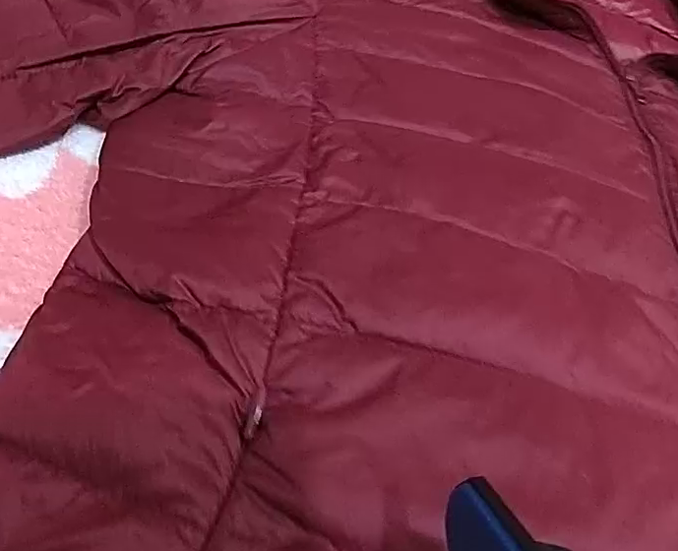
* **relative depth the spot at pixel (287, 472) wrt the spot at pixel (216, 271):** -3.8 cm
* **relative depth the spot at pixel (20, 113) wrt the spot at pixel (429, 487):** 7.7 cm
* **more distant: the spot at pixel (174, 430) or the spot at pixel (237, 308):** the spot at pixel (237, 308)
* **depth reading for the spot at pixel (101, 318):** 17.3 cm
